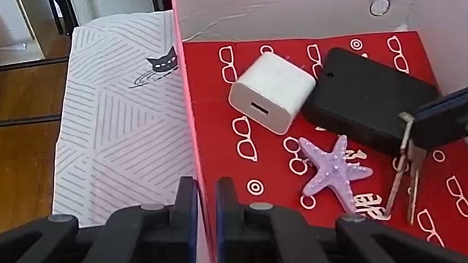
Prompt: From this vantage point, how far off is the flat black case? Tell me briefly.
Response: Roughly 274mm.

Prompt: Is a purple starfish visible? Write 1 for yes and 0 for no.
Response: 1

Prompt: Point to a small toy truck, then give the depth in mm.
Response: This photo doesn't show any small toy truck.

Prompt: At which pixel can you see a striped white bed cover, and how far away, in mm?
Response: [117, 101], 316mm

